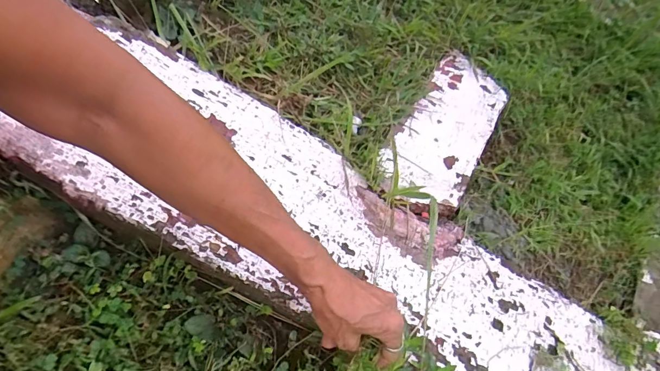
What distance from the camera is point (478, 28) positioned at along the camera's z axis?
75.6 cm

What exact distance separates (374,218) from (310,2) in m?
0.457

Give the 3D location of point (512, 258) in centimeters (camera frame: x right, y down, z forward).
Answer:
(28.6, 11.5, 59.8)

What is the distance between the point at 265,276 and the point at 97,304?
6.15 inches

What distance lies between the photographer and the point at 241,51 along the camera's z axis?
592 mm

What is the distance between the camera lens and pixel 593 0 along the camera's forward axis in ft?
3.322

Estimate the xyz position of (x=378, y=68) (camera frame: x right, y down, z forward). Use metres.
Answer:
(0.082, -0.197, 0.641)

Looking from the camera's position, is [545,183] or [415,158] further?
[545,183]

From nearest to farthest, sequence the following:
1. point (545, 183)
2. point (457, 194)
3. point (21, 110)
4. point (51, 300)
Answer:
point (21, 110)
point (51, 300)
point (457, 194)
point (545, 183)

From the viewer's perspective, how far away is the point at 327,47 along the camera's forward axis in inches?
24.92

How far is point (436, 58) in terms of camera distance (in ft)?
2.333

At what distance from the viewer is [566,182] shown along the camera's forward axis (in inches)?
29.14

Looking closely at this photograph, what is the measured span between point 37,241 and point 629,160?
102.7 cm

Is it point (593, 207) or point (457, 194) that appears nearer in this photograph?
point (457, 194)

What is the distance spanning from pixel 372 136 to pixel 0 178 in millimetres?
417

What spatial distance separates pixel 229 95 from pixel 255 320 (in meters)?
0.261

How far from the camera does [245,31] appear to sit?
2.002 feet

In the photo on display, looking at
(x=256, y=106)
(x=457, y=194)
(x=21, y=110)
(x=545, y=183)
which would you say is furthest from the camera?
(x=545, y=183)

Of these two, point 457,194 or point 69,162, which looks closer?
point 69,162

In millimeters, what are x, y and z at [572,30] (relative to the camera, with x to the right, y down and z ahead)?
(605, -388, 950)

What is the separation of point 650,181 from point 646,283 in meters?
0.225

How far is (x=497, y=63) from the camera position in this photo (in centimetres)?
73.5

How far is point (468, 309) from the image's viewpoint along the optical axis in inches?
18.30
